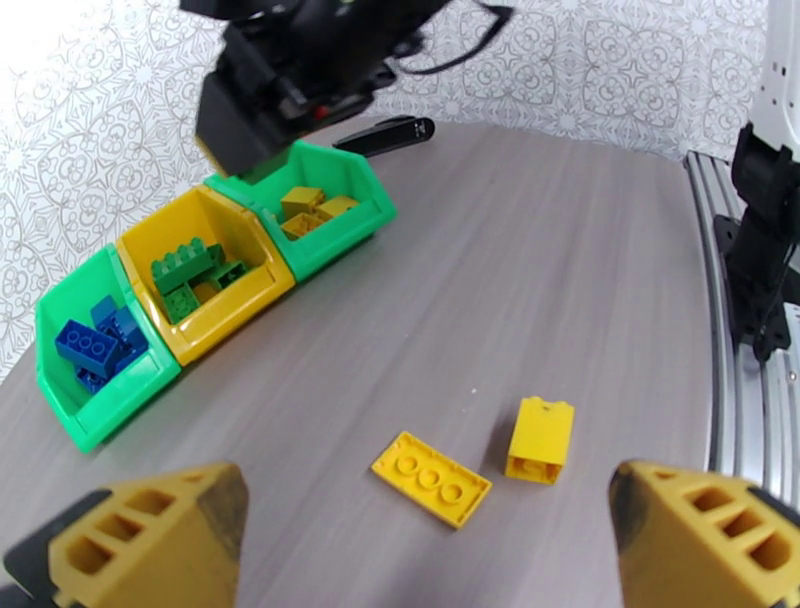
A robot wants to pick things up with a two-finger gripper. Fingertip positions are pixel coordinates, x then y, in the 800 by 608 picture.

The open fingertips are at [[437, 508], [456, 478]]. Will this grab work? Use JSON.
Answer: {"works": false, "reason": "too_narrow"}

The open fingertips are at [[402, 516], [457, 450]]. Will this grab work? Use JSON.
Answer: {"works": true}

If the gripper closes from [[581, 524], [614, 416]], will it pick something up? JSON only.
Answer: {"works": false, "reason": "misses"}

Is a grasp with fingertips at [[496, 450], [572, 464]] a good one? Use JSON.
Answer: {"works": true}

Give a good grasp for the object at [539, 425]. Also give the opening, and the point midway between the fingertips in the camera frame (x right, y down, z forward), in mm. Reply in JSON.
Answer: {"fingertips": [[494, 439], [579, 454]], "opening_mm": 54, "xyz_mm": [71, 93, 231]}

